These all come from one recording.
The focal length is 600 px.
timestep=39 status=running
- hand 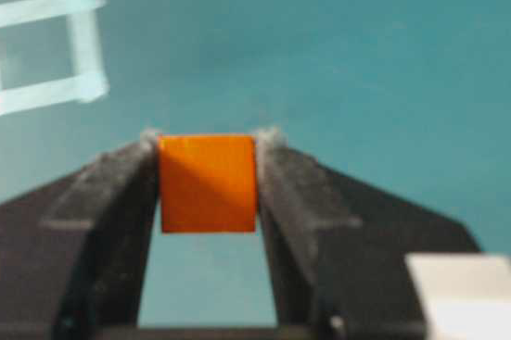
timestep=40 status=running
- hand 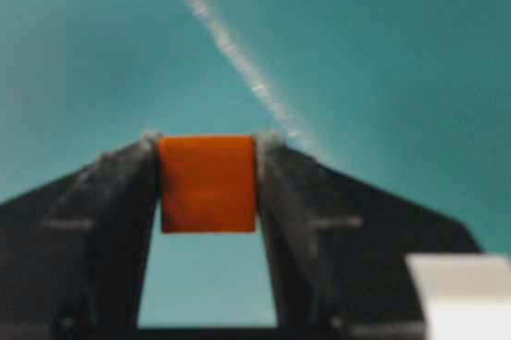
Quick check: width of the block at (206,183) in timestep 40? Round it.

About 0.02 meters

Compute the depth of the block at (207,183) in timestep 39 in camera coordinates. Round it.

About 0.15 meters

